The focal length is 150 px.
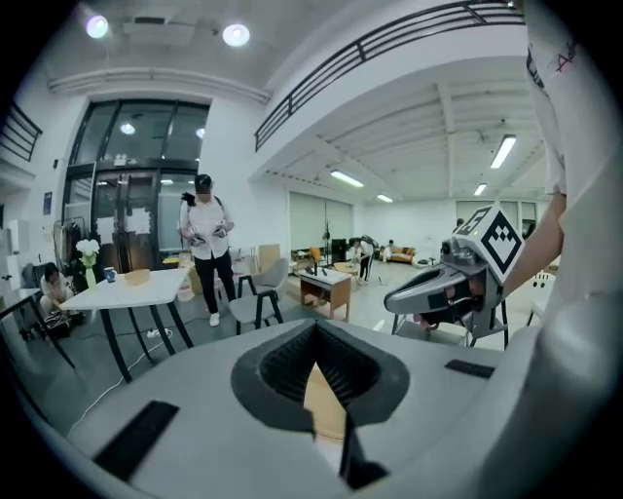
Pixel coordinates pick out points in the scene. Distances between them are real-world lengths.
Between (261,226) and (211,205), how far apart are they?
7.528 feet

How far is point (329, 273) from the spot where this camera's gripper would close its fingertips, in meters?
1.939

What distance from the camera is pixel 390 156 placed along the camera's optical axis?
258.7 cm

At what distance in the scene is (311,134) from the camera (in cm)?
178.5

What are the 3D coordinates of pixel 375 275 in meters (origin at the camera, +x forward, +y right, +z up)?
(4.107, 1.799, -0.846)

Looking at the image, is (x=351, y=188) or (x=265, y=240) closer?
(x=265, y=240)

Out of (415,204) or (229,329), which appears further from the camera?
(415,204)

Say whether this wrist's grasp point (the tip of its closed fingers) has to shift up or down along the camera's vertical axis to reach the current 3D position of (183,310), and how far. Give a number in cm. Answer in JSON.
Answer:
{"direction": "down", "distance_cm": 84.5}

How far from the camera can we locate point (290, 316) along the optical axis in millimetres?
1767

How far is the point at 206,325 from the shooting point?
1384 mm

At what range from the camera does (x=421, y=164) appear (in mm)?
2641

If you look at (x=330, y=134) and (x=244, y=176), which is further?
(x=244, y=176)

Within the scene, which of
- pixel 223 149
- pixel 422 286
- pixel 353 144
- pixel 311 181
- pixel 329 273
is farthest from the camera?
pixel 311 181

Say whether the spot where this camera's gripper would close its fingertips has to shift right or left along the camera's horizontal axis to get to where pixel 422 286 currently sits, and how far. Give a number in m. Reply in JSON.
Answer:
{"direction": "right", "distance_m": 0.124}

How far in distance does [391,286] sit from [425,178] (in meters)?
3.152

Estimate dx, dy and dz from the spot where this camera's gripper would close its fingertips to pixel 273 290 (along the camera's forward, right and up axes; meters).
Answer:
(0.868, -0.294, -0.255)

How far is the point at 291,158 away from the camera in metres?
2.904

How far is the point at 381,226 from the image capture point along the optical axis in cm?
630.4

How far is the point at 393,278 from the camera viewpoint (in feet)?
12.373

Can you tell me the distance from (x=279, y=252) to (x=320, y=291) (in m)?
2.371

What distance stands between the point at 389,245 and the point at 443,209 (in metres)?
2.641

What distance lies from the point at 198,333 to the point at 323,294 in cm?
157.2

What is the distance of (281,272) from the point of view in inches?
49.16

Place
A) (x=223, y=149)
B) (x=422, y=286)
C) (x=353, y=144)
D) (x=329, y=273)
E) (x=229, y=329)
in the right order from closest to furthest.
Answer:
(x=422, y=286) < (x=229, y=329) < (x=329, y=273) < (x=353, y=144) < (x=223, y=149)

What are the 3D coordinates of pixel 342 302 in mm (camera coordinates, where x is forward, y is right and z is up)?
(1742, 347, -696)

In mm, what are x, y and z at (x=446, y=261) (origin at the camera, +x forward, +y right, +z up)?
(172, 193, -22)

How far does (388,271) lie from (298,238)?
3.120 m
